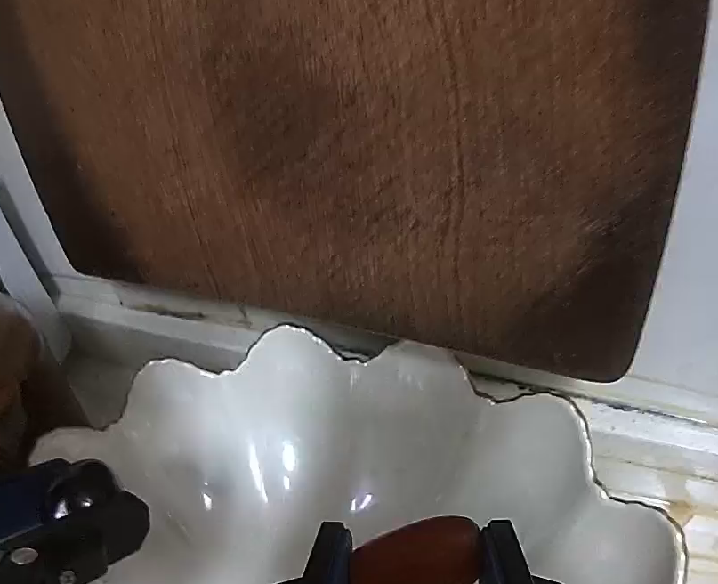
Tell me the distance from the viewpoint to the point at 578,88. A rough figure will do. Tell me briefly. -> 5 in or so.
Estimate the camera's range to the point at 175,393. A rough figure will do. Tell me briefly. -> 9 in, roughly.
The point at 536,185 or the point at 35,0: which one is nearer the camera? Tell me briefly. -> It looks like the point at 536,185 is nearer.
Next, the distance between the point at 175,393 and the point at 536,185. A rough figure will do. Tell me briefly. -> They're about 7 in apart.
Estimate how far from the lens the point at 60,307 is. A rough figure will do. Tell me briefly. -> Around 14 in.
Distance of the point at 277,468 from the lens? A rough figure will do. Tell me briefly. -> About 9 in.
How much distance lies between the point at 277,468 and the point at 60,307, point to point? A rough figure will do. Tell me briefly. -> It comes to 9 in.
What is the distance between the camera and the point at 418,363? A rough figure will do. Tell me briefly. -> It's 9 in away.
